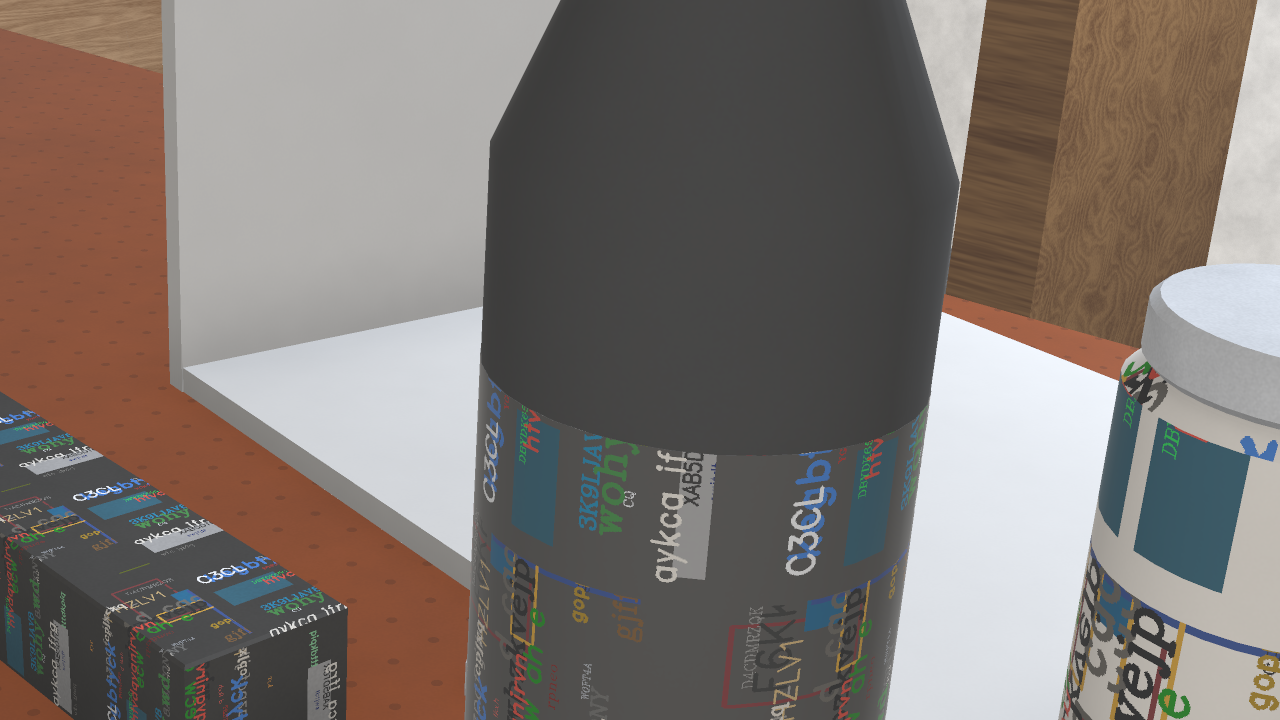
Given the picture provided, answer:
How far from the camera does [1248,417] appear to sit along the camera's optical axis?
0.371m

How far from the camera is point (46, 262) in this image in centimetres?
78.2

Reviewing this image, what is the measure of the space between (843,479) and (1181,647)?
0.466 ft

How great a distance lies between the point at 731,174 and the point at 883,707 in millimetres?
108

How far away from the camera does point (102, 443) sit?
61.6cm

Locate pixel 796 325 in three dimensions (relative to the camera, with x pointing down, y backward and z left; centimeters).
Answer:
(-0.5, -26.8, -2.3)

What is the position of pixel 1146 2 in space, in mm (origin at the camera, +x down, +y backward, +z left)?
(-327, -1667, -463)

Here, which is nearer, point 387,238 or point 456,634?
point 456,634

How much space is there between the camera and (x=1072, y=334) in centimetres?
79.0

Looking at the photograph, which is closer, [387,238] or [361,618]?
[361,618]

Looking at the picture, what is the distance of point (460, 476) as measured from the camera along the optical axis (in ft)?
1.934

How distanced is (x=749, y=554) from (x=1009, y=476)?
1.174ft

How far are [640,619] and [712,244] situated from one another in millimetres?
62

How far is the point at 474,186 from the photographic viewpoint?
71.9 centimetres

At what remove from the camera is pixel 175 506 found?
489 millimetres

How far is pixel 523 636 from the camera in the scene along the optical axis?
298mm

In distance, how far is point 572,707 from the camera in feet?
0.968

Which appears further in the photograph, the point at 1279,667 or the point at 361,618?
the point at 361,618

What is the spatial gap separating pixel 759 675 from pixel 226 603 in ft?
0.637

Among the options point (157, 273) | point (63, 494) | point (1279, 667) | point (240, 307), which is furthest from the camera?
point (157, 273)

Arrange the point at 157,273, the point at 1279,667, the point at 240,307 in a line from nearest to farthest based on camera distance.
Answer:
the point at 1279,667 → the point at 240,307 → the point at 157,273

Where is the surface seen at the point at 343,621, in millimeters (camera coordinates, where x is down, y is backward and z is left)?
(64, -447, 73)

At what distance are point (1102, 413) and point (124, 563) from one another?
14.85 inches
